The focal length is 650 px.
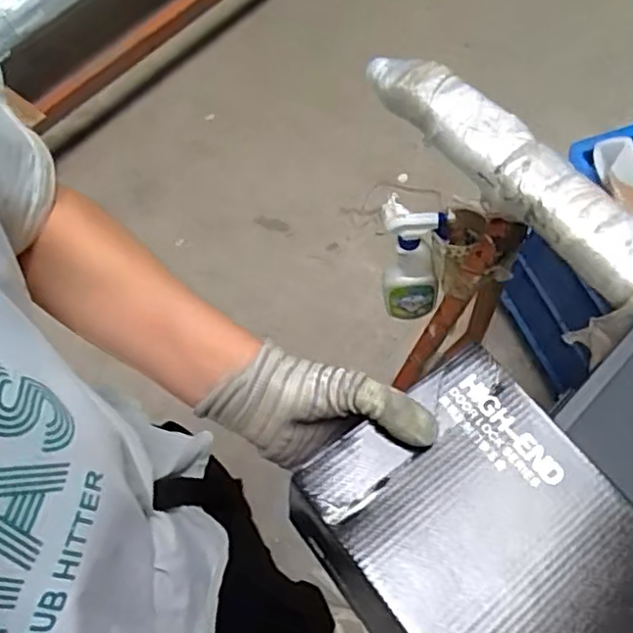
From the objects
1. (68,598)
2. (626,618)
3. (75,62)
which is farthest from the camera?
(75,62)

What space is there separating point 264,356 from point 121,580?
146 mm

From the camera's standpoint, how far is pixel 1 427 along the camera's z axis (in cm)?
26.7

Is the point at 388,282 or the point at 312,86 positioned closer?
the point at 388,282

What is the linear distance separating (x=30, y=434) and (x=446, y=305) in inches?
30.00

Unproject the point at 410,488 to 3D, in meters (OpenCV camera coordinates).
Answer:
(0.055, 0.101, 0.379)

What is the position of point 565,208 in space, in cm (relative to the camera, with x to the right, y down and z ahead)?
(28.3, -12.3, 72.8)

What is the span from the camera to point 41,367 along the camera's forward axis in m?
0.30

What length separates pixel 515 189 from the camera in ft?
2.41

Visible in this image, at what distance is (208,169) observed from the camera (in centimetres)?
172.4

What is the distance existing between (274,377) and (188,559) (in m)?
0.21

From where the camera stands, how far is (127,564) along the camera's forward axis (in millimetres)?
360

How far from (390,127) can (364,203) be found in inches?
11.23

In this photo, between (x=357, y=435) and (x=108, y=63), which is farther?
(x=108, y=63)

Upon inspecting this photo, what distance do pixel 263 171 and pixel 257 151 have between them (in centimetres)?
6.6

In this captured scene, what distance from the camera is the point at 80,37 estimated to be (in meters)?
1.79

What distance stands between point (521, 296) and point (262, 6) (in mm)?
1255

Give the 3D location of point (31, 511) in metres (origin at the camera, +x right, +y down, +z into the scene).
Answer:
(-0.119, 0.082, 0.280)

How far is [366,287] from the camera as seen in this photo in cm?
164.3

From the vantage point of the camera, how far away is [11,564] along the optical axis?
0.27 m

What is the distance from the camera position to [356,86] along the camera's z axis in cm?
193.6

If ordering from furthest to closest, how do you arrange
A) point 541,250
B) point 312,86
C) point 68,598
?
1. point 312,86
2. point 541,250
3. point 68,598

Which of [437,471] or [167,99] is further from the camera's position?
[167,99]
